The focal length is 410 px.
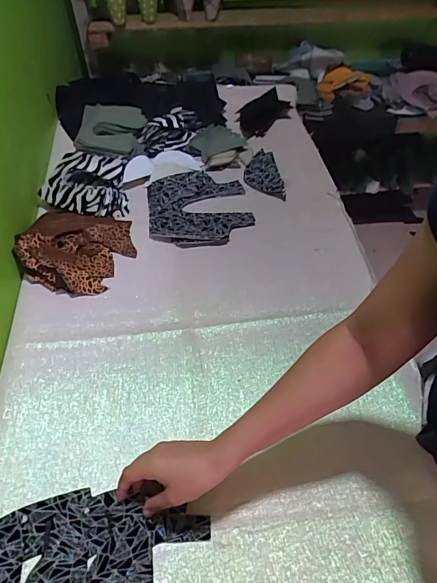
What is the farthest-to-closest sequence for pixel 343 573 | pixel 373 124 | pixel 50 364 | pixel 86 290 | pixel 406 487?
pixel 373 124, pixel 86 290, pixel 50 364, pixel 406 487, pixel 343 573

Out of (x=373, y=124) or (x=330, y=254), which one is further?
(x=373, y=124)

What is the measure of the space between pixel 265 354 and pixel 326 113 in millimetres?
994

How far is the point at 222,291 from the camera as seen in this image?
691mm

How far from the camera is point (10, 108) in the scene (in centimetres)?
98.7

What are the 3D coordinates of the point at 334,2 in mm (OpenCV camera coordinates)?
(345, -862, 1219)

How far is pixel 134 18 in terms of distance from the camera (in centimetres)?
112.1

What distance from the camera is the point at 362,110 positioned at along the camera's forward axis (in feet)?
4.357

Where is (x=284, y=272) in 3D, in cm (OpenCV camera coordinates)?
(11.6, -3.4, 72.2)

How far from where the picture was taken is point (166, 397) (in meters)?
0.572

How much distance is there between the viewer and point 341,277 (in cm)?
70.3

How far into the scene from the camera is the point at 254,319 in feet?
2.152

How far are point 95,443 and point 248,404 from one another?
8.21 inches

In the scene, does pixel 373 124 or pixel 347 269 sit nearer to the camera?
pixel 347 269

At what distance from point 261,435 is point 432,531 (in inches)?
9.37

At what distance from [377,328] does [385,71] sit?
157.0 cm

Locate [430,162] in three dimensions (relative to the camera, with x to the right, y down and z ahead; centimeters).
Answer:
(90.5, -55.3, 174.7)

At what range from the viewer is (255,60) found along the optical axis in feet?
4.835

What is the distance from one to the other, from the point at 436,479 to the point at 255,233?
0.480 metres

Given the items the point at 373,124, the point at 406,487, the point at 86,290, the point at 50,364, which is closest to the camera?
the point at 406,487

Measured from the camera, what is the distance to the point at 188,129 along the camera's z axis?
0.925 metres

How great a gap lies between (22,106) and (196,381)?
0.846m
